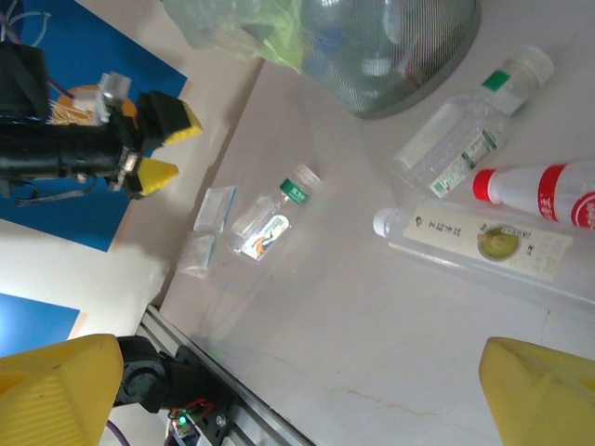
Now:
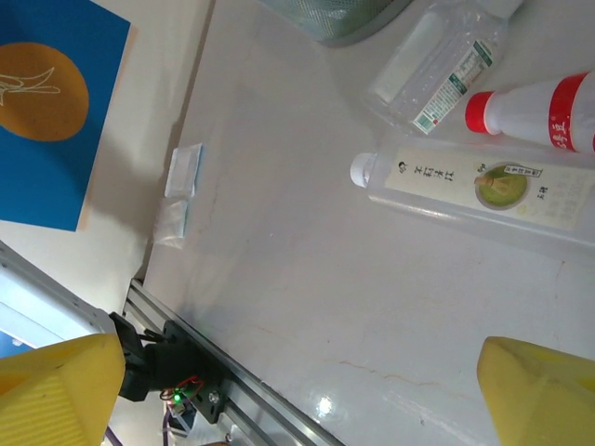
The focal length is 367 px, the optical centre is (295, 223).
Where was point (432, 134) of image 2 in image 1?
[445, 198]
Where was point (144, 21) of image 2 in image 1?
[199, 78]
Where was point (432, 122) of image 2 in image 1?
[445, 188]
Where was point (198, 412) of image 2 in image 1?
[202, 435]
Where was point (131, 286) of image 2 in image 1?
[147, 311]
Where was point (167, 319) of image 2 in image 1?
[181, 344]
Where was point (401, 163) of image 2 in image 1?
[418, 218]
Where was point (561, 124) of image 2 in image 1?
[547, 200]
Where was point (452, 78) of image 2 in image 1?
[463, 155]
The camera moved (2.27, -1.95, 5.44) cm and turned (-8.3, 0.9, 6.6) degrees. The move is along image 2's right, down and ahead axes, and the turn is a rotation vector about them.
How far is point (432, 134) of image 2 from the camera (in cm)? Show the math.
In image 1: (445, 198)
Lens distortion: small
Corrected for the turn = (445, 198) rotated by (8.3, -0.9, -6.6) degrees = (435, 127)
Shift in y = 127 − 134 = -7 px, too small to triangulate
Estimated depth ≈ 30.2 cm
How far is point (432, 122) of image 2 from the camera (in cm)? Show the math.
In image 1: (445, 188)
Lens distortion: small
Corrected for the turn = (445, 188) rotated by (8.3, -0.9, -6.6) degrees = (434, 116)
Shift in y = 116 − 122 = -6 px, too small to triangulate
Estimated depth ≈ 29.3 cm
